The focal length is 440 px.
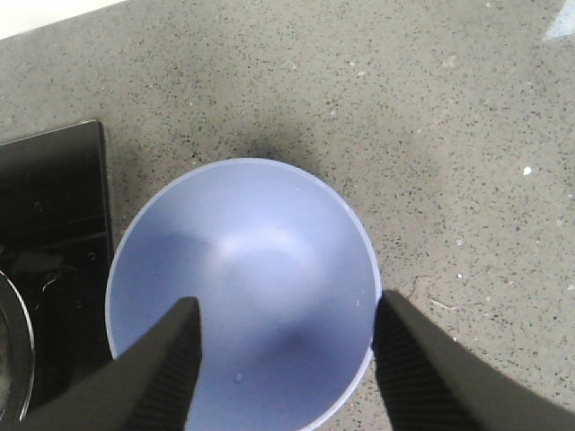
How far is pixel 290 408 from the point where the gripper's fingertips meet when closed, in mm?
144

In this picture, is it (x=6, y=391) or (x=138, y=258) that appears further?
(x=6, y=391)

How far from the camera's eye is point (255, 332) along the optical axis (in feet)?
0.969

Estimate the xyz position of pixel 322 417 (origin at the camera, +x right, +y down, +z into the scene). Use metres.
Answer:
(0.015, 0.105, 0.220)

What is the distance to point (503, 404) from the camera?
2.60 inches

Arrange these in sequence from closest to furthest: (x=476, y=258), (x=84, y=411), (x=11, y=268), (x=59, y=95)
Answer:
1. (x=84, y=411)
2. (x=476, y=258)
3. (x=11, y=268)
4. (x=59, y=95)

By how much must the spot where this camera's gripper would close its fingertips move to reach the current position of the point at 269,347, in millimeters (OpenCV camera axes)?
(-15, 62, 173)

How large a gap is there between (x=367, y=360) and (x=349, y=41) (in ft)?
0.788

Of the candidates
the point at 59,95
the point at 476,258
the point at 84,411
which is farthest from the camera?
the point at 59,95

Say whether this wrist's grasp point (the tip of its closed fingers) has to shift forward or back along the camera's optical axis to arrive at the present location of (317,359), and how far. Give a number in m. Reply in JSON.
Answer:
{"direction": "forward", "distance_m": 0.148}

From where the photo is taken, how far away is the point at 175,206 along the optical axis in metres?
0.271

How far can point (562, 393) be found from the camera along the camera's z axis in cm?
26.4

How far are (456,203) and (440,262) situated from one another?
4.2 cm

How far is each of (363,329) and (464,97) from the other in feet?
0.611

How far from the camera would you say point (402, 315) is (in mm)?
98

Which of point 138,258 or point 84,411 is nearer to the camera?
point 84,411

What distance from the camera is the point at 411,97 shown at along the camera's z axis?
324 mm

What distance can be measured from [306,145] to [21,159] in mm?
237

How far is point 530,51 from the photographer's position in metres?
0.317

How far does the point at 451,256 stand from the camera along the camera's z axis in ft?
0.957

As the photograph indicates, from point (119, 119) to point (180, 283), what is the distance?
0.520ft

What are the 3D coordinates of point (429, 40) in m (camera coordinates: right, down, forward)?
(0.104, -0.124, 0.333)

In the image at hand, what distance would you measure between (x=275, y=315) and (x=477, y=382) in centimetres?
23.0

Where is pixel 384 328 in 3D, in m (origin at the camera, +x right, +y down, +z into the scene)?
(0.023, 0.029, 0.106)

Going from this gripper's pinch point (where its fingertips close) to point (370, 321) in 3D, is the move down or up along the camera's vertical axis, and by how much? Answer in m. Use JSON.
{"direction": "down", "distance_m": 0.029}

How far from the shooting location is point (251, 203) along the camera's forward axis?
285 millimetres

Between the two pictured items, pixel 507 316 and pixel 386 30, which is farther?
pixel 386 30
